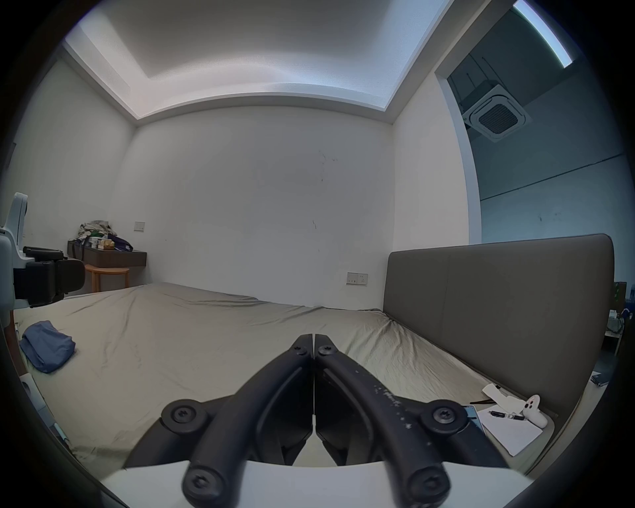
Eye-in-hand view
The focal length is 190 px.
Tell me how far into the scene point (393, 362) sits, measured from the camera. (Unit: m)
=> about 0.63 m
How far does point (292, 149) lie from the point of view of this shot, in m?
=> about 1.49 m
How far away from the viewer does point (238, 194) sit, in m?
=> about 1.44 m
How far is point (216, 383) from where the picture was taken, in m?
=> about 0.39 m
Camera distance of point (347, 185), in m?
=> about 1.51 m
